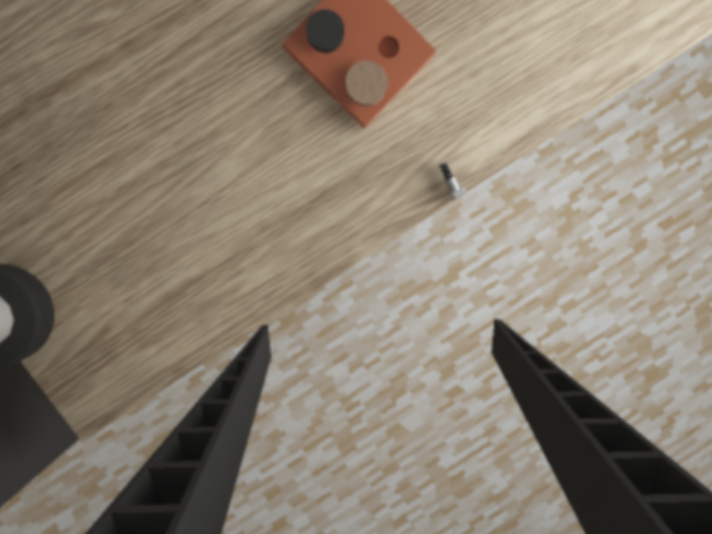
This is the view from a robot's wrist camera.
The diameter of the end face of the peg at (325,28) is 0.032 m.
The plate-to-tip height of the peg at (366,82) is 0.008 m.
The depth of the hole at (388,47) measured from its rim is 0.008 m.
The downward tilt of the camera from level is 83°.
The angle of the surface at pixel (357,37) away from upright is 90°.
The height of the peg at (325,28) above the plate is 0.010 m.
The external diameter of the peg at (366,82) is 0.036 m.
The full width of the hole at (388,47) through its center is 0.019 m.
